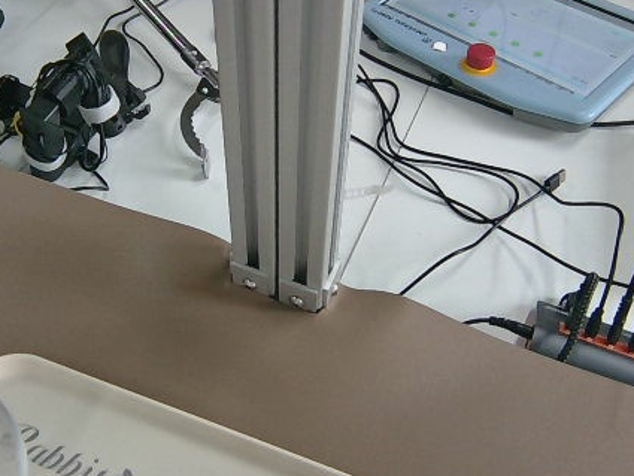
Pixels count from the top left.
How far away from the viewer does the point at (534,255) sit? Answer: It's about 62.1cm away.
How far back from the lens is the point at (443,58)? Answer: 74.3cm.
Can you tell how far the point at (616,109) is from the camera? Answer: Around 74.5cm.
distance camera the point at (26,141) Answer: Around 58.1cm.
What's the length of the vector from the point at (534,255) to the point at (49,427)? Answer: About 42.3cm apart.
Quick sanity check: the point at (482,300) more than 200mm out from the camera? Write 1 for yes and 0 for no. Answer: 1
